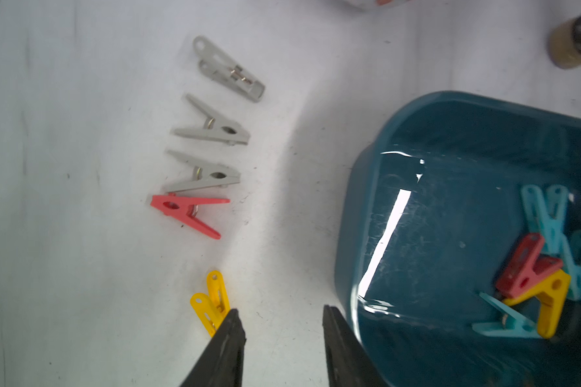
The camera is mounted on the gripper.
- Swinging the camera right or left: which one points it more at the red clothespin seen at (178, 207)?
(1) left
(2) right
- (1)
- Which of the yellow clothespin seen at (210, 306) or the red clothespin seen at (178, 207) sits with a smaller gap to the image's lower border?
(1) the red clothespin
(2) the yellow clothespin
- (2)
- Which way does the yellow clothespin seen at (210, 306) slide in the picture if it's pulled toward the light-blue clothespin seen at (516, 326), left or right?
(1) right
(2) left
- (1)
- In the camera image, which way should you not move to go from the light-blue clothespin seen at (516, 326) toward the red clothespin seen at (178, 207), left or right?
(1) right
(2) left
- (1)
